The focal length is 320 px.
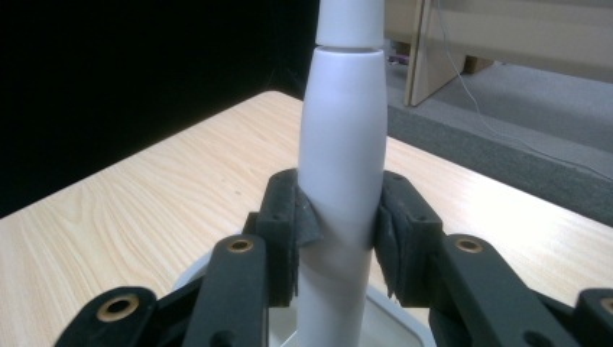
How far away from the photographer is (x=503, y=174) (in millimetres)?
1435

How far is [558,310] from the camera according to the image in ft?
0.202

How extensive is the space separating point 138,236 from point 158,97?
47.6 cm

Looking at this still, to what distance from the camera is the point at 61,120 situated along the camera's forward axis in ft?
1.897

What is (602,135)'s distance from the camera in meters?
1.457

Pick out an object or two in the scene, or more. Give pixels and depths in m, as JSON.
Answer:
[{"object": "toothbrush handle", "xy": [343, 165], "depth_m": 0.083}]

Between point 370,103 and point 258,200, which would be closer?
point 370,103

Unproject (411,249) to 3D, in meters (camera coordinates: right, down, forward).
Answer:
(0.025, 0.018, 0.074)

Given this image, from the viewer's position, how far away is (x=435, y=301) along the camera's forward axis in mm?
72

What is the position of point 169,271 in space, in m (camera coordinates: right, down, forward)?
(-0.127, 0.091, 0.292)

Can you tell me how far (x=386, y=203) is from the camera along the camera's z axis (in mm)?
90

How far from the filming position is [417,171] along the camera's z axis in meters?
0.372

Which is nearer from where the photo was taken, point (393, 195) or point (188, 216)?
point (393, 195)

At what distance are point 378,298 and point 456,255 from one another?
0.089 metres

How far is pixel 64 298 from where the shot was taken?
10.99 inches

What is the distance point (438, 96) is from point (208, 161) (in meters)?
1.727

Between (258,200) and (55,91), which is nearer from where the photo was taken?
(258,200)

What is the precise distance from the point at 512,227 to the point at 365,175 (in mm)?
293
